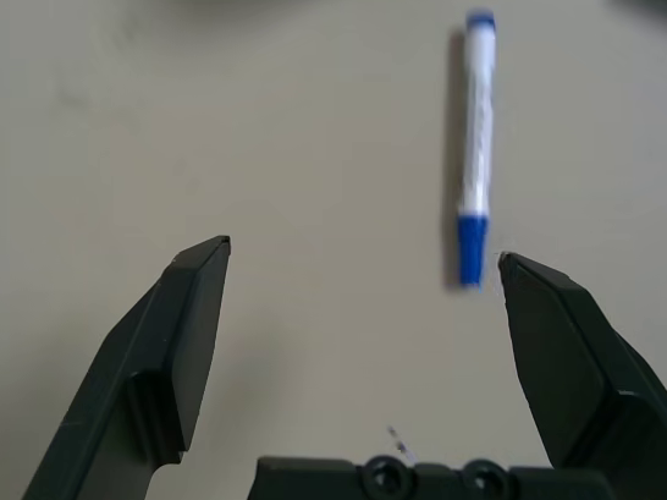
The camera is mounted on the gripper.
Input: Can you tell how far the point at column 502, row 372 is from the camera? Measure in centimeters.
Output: ~23.3 cm
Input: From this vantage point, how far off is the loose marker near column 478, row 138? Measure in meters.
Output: ~0.222 m
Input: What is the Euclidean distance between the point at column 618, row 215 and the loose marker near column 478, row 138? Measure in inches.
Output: ~3.1 in
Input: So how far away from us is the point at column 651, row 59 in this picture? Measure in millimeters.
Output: ~231 mm
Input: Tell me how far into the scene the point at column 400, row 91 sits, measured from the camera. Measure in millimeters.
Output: ~245 mm
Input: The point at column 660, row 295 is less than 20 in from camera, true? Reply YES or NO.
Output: YES
